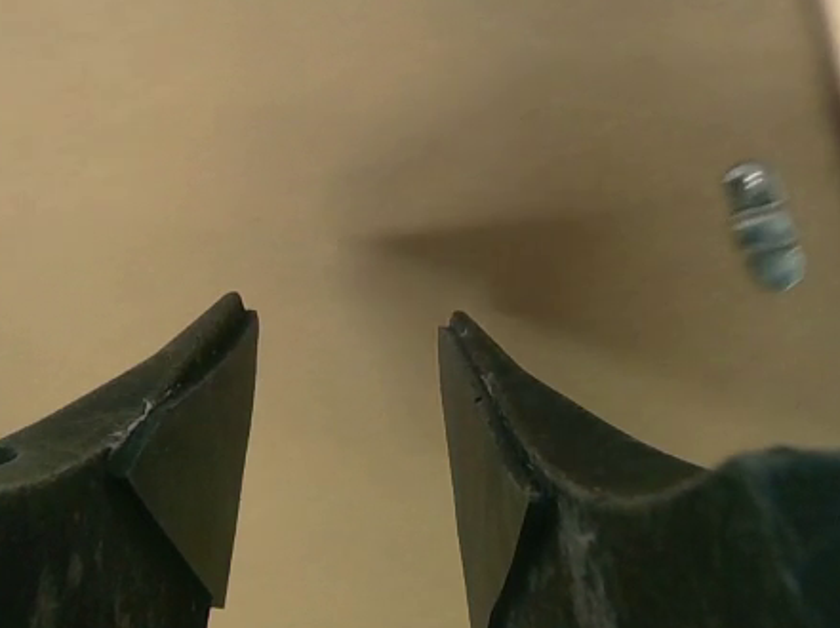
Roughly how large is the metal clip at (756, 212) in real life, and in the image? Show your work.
True size: about 2.6 cm
Opposite edges: (738, 167), (788, 290)
Size in the image = sqrt((788 - 738)^2 + (290 - 167)^2) = 133 px
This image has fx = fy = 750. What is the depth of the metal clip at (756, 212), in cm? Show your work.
Depth = focal length * true size / size in the image = 750 * 2.6 / 133 = 14.7 cm
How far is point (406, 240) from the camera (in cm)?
17.3
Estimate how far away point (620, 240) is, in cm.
15.0
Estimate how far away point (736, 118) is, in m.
0.133
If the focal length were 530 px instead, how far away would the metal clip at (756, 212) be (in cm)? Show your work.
Depth = focal length * true size / size in the image = 530 * 2.6 / 133 = 10.4 cm
